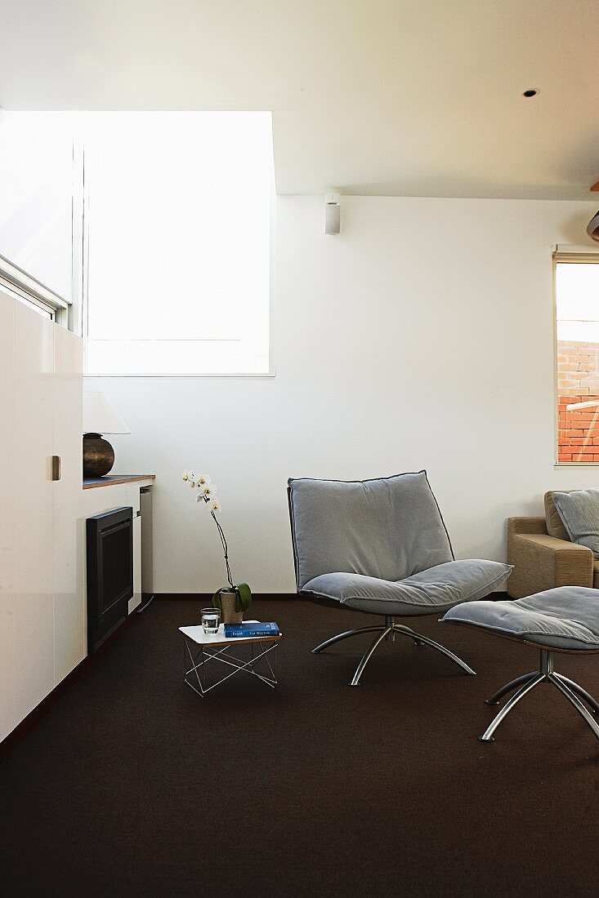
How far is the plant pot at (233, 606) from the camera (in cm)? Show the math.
Edges: (231, 592), (231, 624)
Actual size ≈ 13.7 cm
Size in pixels = 624 - 592 = 32 px
Focal length ≈ 740 px
Depth = focal length * actual size / size in pixels = 740 * 13.7 / 32 = 316.8 cm
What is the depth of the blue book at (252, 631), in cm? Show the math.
Edges: (224, 632), (279, 628)
Actual size ≈ 22.7 cm
Size in pixels = sqrt((279 - 224)^2 + (632 - 628)^2) = 55 px
Depth = focal length * actual size / size in pixels = 740 * 22.7 / 55 = 305.4 cm
